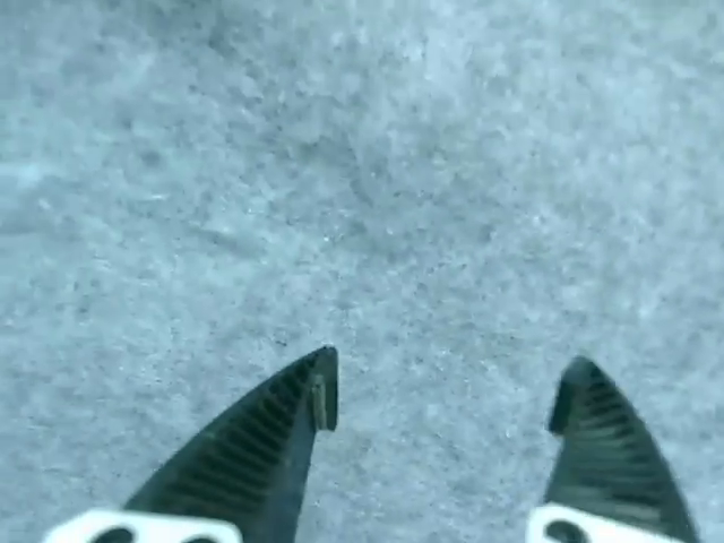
Point 44,358 has a depth from the camera of 158 millimetres.
Point 706,328 has a depth from the camera of 157 millimetres.
Point 669,61 has a depth from the camera of 138 millimetres.
